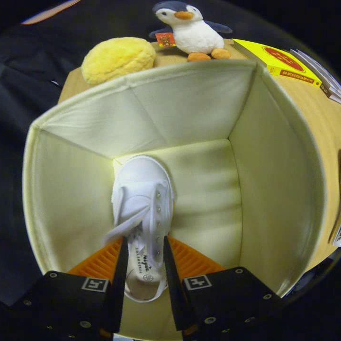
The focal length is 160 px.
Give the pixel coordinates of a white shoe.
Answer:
(142, 208)

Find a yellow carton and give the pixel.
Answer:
(278,63)

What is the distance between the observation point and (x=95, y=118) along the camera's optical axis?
0.109m

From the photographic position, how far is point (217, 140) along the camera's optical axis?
0.215 m

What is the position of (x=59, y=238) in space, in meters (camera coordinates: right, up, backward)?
(-0.095, -0.070, -0.099)

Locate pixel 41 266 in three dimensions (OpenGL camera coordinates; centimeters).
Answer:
(-10.2, -9.3, -7.0)

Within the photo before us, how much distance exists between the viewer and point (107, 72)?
0.213 metres

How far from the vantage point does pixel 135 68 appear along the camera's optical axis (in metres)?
0.226

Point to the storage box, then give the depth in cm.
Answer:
(62, 190), 11.6 cm

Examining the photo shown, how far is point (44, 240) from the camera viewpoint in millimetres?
83

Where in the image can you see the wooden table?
[332, 128]

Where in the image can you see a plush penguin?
(192, 30)

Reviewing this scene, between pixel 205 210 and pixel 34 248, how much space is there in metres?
0.217

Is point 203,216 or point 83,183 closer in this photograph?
point 83,183

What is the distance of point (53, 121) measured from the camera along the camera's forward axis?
0.094m

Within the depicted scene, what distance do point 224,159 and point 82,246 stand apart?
0.712ft

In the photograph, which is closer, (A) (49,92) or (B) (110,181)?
(B) (110,181)

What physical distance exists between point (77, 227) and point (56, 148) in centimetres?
9.3

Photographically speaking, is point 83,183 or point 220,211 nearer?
point 83,183

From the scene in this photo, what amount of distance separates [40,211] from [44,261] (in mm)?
53

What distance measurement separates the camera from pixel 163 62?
28.7 centimetres

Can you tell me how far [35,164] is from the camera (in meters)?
0.091
